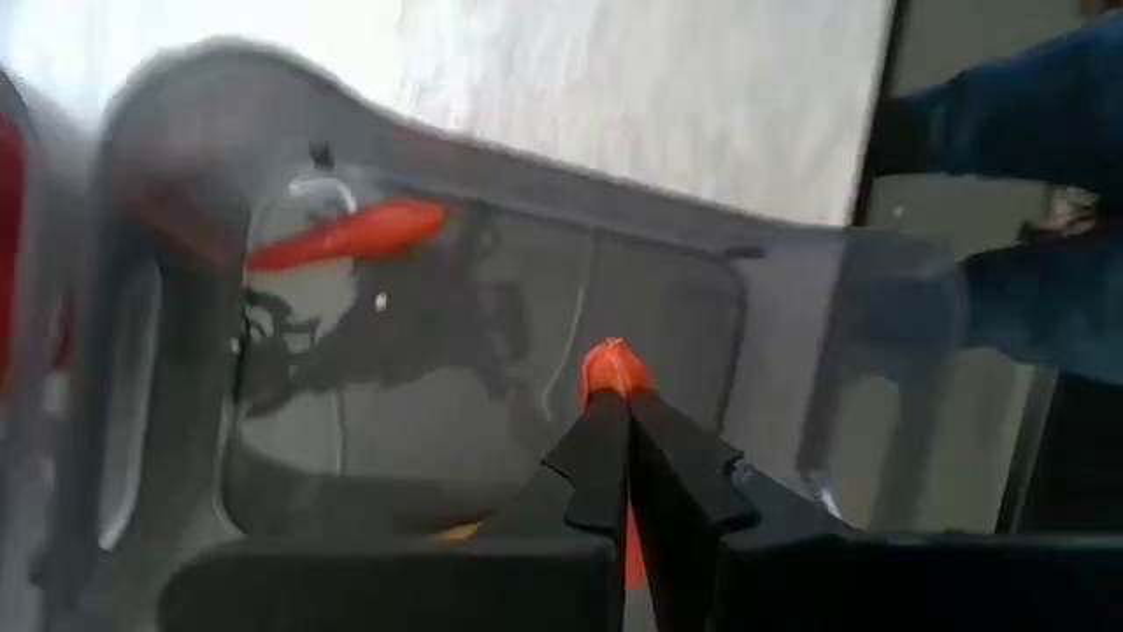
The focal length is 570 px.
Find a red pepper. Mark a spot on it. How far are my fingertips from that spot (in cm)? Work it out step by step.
Where the fingertips would meet: pixel (618, 421), depth ≈ 11.0 cm
Red pepper: pixel (392, 225), depth ≈ 17.9 cm
Ahead = object depth - fingertip depth = 17.9 - 11.0 = 6.9 cm
Right of the fingertips ≈ -6.5 cm
Down from the fingertips ≈ -4.9 cm
Total distance = sqrt(ahead^2 + right^2 + down^2) = sqrt(6.9^2 + (-6.5)^2 + (-4.9)^2) = 10.7 cm
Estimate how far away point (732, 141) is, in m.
0.23
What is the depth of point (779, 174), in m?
0.24
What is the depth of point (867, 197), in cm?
25.4
